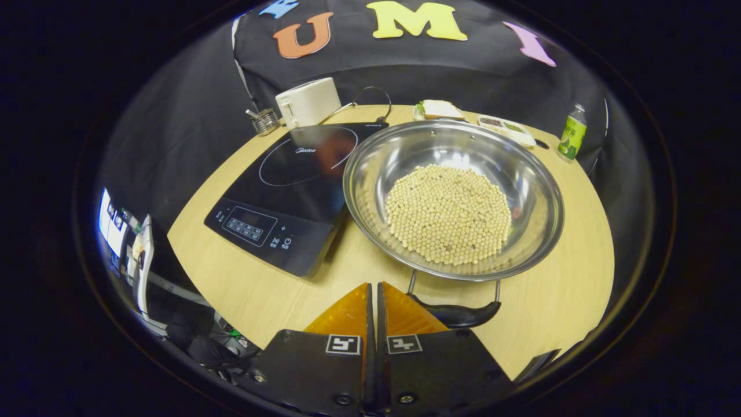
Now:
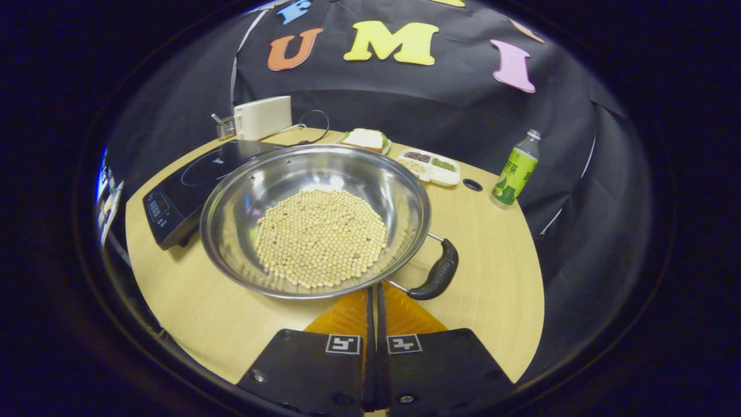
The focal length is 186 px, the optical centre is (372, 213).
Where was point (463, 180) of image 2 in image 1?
[535, 141]
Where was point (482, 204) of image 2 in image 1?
[553, 159]
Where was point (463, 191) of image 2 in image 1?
[538, 150]
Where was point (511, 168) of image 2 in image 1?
[571, 132]
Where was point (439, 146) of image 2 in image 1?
[492, 110]
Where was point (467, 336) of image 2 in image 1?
on the gripper
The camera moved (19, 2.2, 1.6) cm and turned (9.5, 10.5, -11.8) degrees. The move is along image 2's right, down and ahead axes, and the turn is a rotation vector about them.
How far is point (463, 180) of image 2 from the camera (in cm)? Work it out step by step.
Same point in image 1: (535, 141)
Lens distortion: too large to triangulate
Depth ~ 43.6 cm
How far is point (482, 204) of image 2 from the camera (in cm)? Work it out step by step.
Same point in image 1: (553, 159)
Lens distortion: too large to triangulate
Depth ~ 36.3 cm
